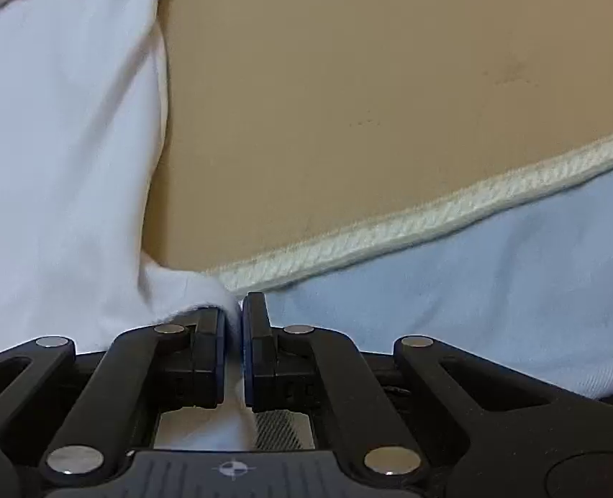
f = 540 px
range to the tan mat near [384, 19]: 272 mm
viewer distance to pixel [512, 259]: 217 mm
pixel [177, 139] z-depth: 254 mm
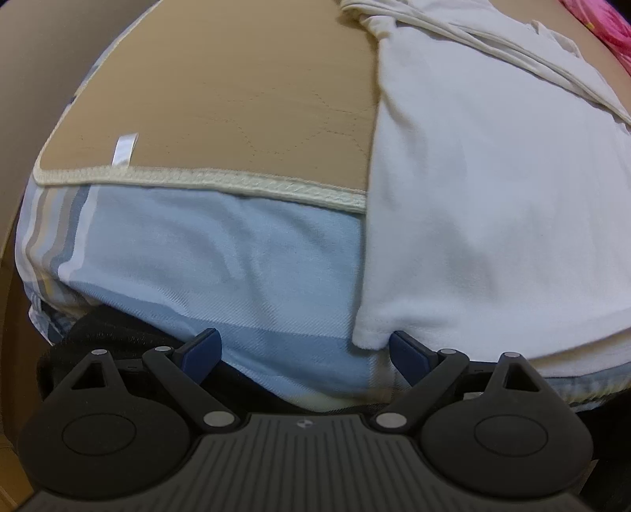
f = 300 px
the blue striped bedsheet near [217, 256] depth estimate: 175 mm
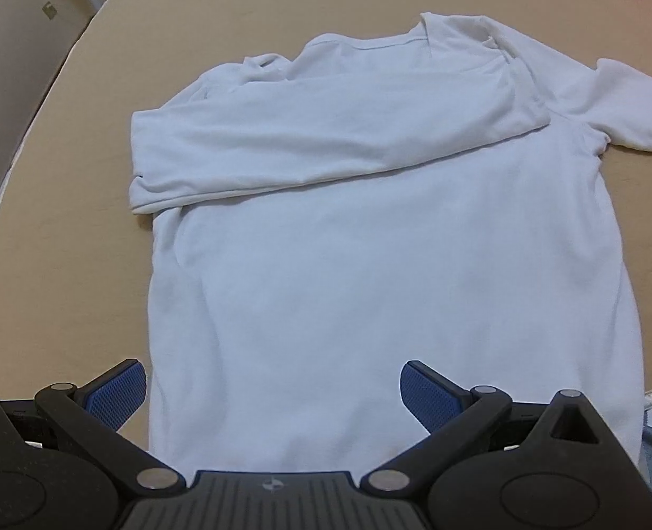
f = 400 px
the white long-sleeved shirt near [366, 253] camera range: 307 mm
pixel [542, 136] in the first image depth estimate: 236 mm
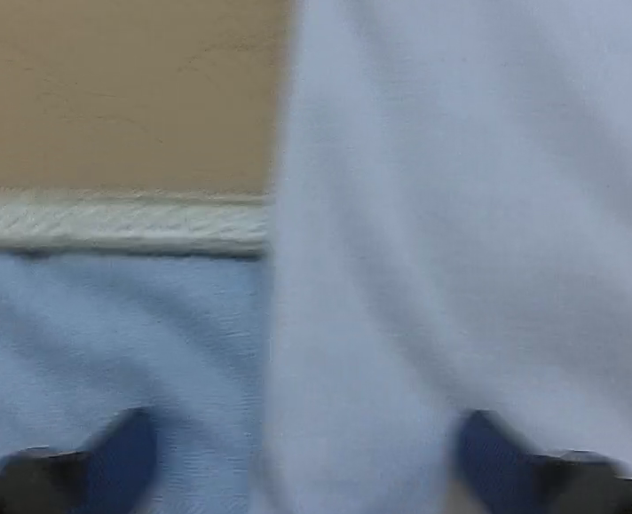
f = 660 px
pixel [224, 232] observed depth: 163 mm
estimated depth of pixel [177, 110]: 173 mm
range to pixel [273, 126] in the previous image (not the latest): 360 mm
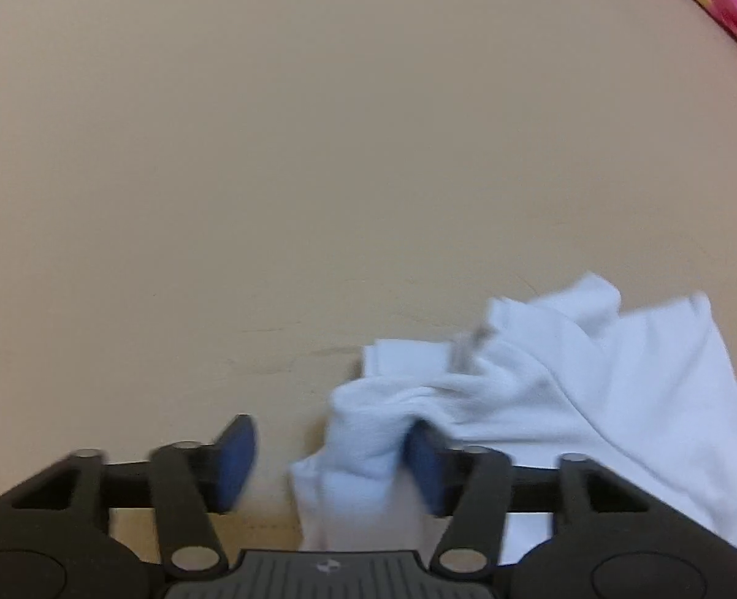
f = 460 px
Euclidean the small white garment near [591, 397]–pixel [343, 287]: 122 mm
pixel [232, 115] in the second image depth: 201 mm
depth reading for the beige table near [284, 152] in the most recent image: 234 mm
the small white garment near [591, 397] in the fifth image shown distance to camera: 174 mm
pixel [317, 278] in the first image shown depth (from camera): 223 mm
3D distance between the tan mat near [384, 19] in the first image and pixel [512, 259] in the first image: 146 mm
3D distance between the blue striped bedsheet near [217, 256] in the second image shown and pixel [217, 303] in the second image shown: 29 mm
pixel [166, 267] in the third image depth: 315 mm
